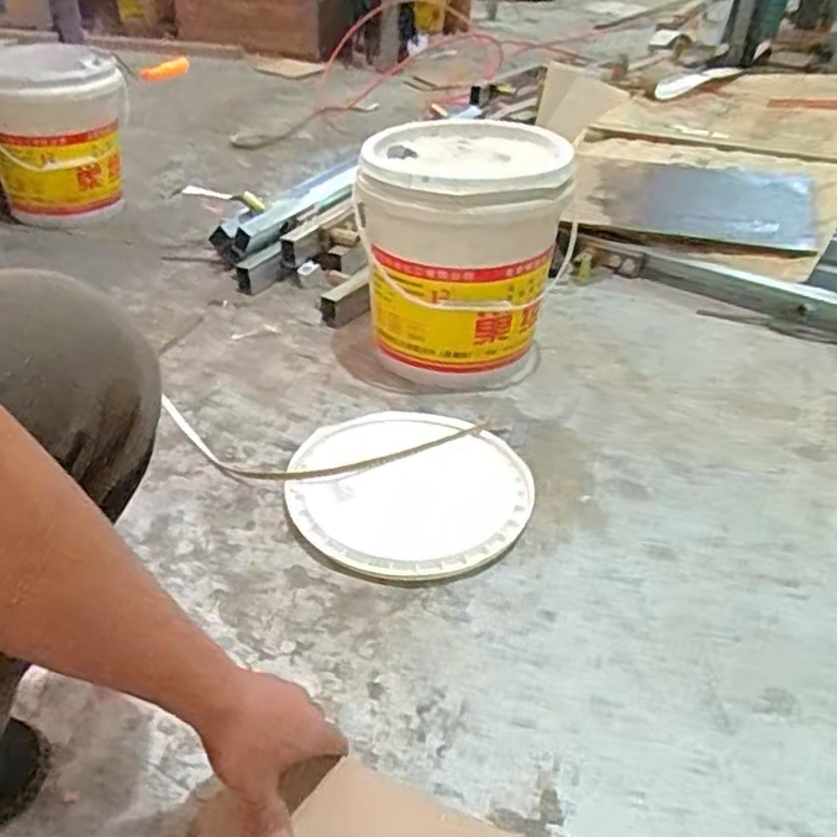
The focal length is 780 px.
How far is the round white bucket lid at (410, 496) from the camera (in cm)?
89.4
